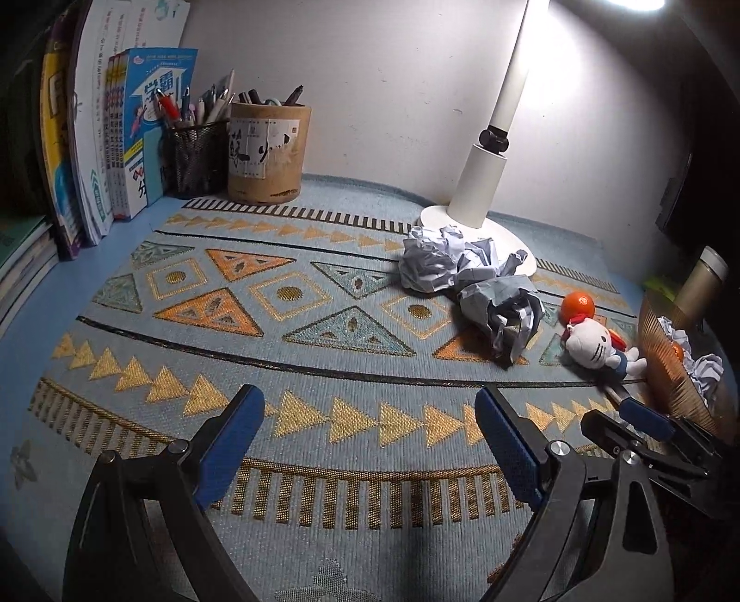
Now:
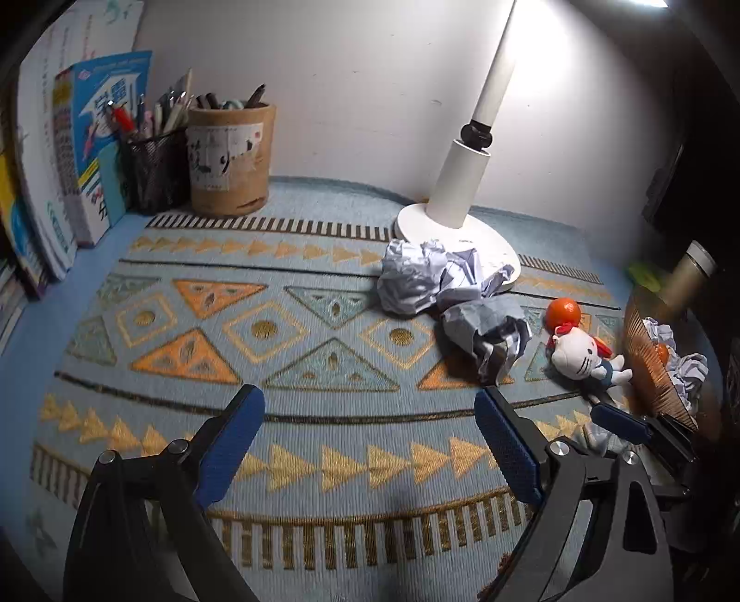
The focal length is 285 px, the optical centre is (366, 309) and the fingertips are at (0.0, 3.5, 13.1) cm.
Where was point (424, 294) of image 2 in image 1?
[442, 272]
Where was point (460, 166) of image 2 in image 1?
[479, 168]
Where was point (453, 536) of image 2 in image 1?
[464, 505]
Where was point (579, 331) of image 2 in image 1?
[593, 321]
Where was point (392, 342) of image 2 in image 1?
[410, 315]
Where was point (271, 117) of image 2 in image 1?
[307, 116]
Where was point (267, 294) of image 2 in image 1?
[294, 266]
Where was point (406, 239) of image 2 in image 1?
[427, 226]
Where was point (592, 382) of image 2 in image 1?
[607, 373]
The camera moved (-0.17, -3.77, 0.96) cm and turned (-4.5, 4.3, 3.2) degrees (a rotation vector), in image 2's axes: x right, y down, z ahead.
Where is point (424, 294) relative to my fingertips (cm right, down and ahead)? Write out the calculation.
In image 1: (442, 272)
Lens distortion: small
Without the rotation = (442, 272) rotated by (4.5, -4.3, -3.2) degrees = (418, 246)
Parallax in y = 246 - 294 = -48 px
Pixels from centre = 246 - 309 = -63 px
Depth = (focal length · move down - pixels from centre · move ahead) / parallax = (285 · (-3.77) - (-63) · 0.96) / (-48) = (-1074.45 - (-60.48)) / (-48) = -1013.97 / (-48) = 21.1 cm
Right of the camera = (x - centre x) · depth / focal length = (424 - 366) · 21.1 / 285 = 4.3 cm
Down from the camera = (y - centre y) · depth / focal length = (294 - 309) · 21.1 / 285 = -1.1 cm
Offset = (right, down, depth) - fingertips = (4.3, -1.1, 21.1) - (0.0, 3.5, 13.1) = (4.3, -4.6, 8.0) cm
If I closed now, would that point be between the fingertips? no
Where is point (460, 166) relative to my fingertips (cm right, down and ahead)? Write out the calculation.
In image 1: (479, 168)
Lens distortion: too large to triangulate
Estimated depth ≈ 26.6 cm
Right of the camera ≈ 10.1 cm
Down from the camera ≈ -15.3 cm
Offset = (right, down, depth) - fingertips = (10.1, -15.3, 26.6) - (0.0, 3.5, 13.1) = (10.1, -18.8, 13.5) cm
If I closed now, would that point be between the fingertips? no
